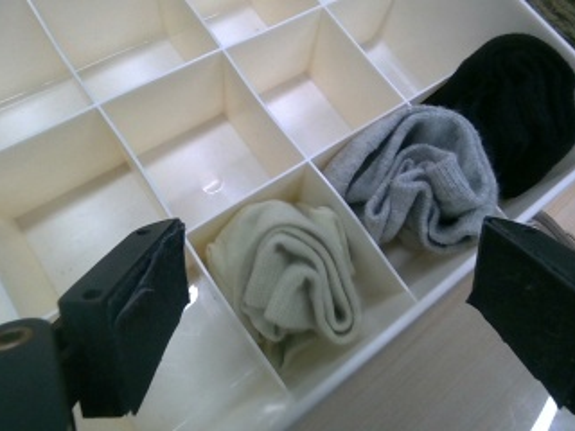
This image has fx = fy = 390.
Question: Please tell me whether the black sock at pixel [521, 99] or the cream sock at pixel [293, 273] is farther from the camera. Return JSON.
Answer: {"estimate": "black sock"}

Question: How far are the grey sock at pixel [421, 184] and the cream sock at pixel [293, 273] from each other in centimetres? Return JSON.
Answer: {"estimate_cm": 5.7}

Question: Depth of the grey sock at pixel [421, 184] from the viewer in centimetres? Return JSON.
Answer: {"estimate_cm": 13.7}

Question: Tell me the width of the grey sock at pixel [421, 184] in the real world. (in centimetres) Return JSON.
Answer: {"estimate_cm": 5.2}

